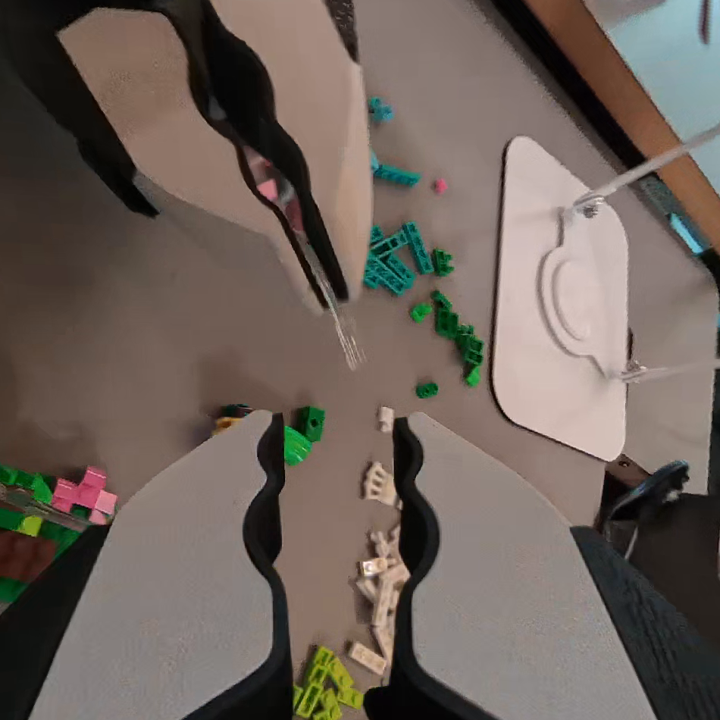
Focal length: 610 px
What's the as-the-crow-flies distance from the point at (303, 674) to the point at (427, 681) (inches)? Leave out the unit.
10

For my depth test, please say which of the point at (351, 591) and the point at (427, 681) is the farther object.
point at (351, 591)

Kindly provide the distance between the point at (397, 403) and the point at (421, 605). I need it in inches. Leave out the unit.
11

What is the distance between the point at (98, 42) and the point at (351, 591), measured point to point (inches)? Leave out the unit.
10

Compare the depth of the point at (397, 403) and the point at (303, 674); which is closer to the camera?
point at (303, 674)

